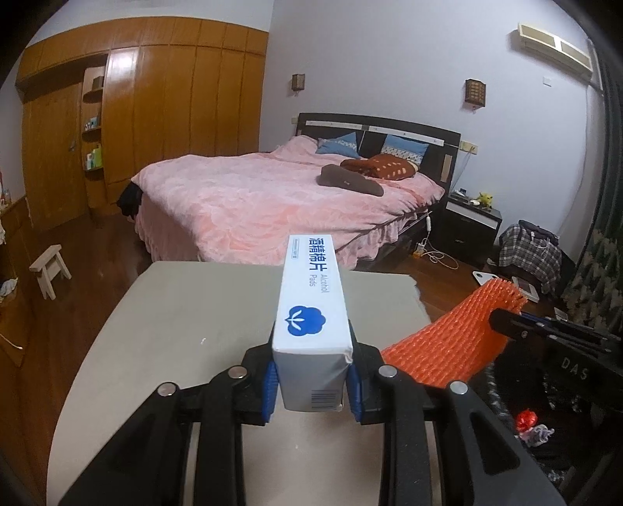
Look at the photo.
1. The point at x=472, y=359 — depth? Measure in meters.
0.14 m
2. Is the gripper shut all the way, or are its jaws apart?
Its jaws are apart, partly open around a white box.
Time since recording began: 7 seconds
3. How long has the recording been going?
It has been going for 7 seconds.
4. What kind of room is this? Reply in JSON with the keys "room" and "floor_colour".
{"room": "bedroom", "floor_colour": "brown"}
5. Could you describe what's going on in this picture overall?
A black gripper is holding a white box with blue lettering and a blue flower-like logo above a pale beige surface. Behind it is a bedroom with a large bed covered in pink bedding, a tall wooden wardrobe and a dark bedside cabinet. A piece of orange bubble wrap is off to the right.
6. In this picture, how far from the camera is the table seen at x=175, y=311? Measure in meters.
0.35 m
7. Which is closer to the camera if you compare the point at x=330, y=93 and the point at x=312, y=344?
The point at x=312, y=344
